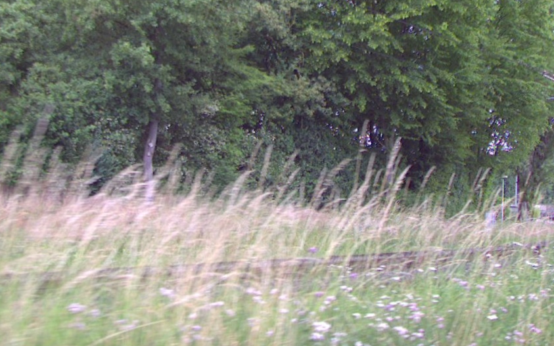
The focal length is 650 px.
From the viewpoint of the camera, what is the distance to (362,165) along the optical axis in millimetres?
27310

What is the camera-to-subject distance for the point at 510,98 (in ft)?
125

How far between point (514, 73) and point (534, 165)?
1913 centimetres

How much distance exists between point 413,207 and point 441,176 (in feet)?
13.5

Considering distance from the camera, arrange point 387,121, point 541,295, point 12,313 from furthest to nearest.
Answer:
point 387,121, point 12,313, point 541,295

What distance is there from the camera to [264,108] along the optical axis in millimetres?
22934

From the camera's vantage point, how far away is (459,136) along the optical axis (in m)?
31.6

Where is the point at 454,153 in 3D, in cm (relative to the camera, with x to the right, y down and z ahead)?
(874, -92, 3271)

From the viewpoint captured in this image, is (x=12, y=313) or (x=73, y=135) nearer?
(x=12, y=313)

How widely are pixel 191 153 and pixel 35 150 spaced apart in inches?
213

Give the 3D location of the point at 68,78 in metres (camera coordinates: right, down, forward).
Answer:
(-5.92, -2.57, 18.47)

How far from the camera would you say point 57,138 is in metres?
17.3

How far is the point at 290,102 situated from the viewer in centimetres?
2342

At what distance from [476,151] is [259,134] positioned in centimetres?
1531

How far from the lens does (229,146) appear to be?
21831 millimetres

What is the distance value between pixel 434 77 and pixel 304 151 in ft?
18.9

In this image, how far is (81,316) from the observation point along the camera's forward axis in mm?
8550

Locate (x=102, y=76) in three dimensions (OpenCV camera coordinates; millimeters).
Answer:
(-4980, -2640, 18589)

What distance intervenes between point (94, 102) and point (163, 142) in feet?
9.98

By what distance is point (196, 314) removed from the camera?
369 inches

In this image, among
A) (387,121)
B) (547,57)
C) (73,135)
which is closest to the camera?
(73,135)

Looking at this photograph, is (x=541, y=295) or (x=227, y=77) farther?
(x=227, y=77)

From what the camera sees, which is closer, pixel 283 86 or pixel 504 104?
pixel 283 86
